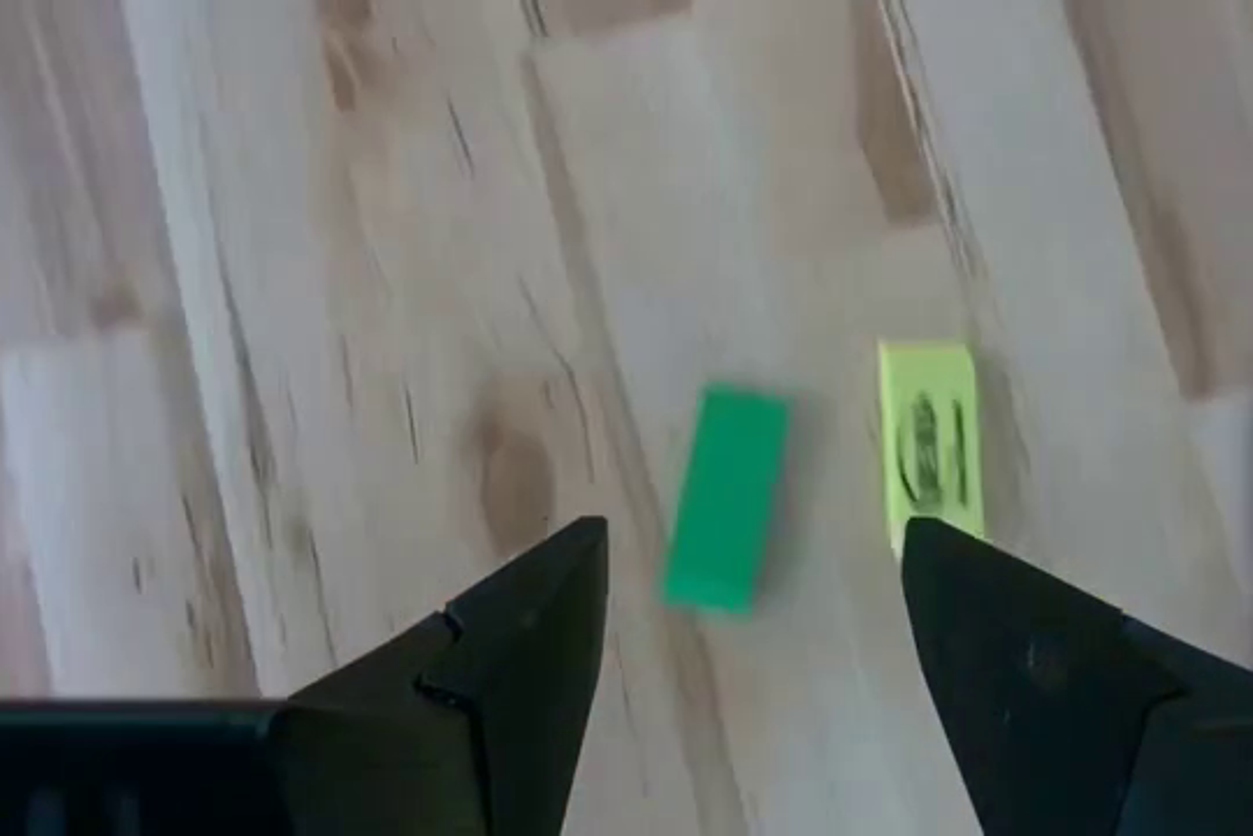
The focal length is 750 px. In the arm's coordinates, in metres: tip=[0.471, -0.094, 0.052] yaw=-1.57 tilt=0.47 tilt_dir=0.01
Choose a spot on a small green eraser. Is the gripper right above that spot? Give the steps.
Small green eraser: at (713, 560)
Spot straight below the gripper: (751, 542)
Error right in the picture ≈ -0.008 m
Error up in the picture ≈ -0.004 m
Picture right, in the arm's axes = (cos(yaw), sin(yaw)) = (cos(-1.57), sin(-1.57)) = (0.001, -1.000)
Picture up, in the arm's axes = (-sin(yaw), cos(yaw)) = (1.000, 0.001)
Move = error right × picture right + error up × picture up = -0.008 × (0.001, -1.000) + (-0.004) × (1.000, 0.001) = (-0.004, 0.008) m
Target = tip + move = (0.471, -0.094) + (-0.004, 0.008) = (0.467, -0.086) m
Distance to move = √((-0.004)² + 0.008²) = 0.009 m
Lined up (within 0.02 m)? 0.009 < 0.02, so yes
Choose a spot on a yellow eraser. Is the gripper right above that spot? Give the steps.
Yellow eraser: at (931, 395)
Spot straight below the gripper: (751, 542)
Error right in the picture ≈ 0.042 m
Error up in the picture ≈ 0.032 m
Picture right, in the arm's axes = (cos(yaw), sin(yaw)) = (cos(-1.57), sin(-1.57)) = (0.001, -1.000)
Picture up, in the arm's axes = (-sin(yaw), cos(yaw)) = (1.000, 0.001)
Move = error right × picture right + error up × picture up = 0.042 × (0.001, -1.000) + 0.032 × (1.000, 0.001) = (0.032, -0.042) m
Target = tip + move = (0.471, -0.094) + (0.032, -0.042) = (0.503, -0.136) m
Distance to move = √(0.032² + (-0.042)²) = 0.053 m
Lined up (within 0.02 m)? 0.053 ≥ 0.02, so no
